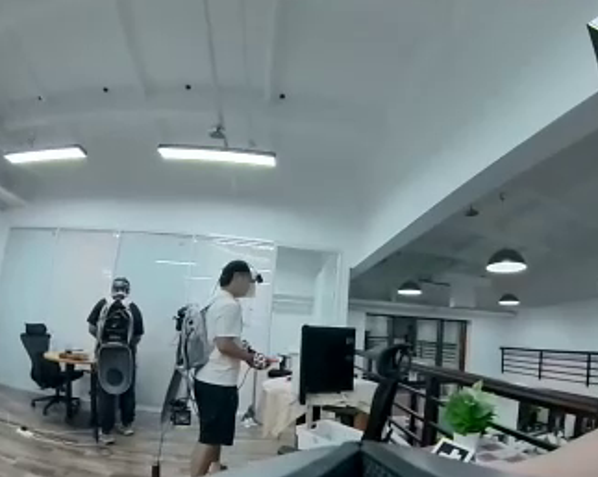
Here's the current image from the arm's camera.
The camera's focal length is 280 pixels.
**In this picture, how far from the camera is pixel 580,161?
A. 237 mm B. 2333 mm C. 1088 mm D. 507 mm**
B

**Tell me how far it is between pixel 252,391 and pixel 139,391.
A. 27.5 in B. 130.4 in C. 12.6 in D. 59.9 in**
D

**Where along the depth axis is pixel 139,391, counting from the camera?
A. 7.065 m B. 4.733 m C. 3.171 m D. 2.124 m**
C

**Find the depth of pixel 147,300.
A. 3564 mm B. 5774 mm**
A

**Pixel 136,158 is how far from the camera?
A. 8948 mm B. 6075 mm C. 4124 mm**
C

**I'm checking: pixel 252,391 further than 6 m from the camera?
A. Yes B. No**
B

